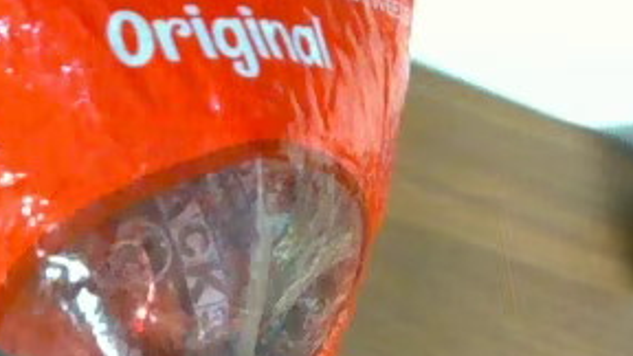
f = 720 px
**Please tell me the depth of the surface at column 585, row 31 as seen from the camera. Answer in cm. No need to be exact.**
59 centimetres.

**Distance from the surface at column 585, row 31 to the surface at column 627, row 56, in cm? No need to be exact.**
Somewhere around 5 centimetres.

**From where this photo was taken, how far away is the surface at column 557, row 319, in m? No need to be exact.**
0.63 metres from the camera.

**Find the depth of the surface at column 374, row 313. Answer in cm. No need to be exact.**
Roughly 56 centimetres from the viewpoint.

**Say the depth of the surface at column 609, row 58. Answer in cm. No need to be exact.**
Roughly 62 centimetres.

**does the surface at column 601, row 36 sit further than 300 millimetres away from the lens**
yes

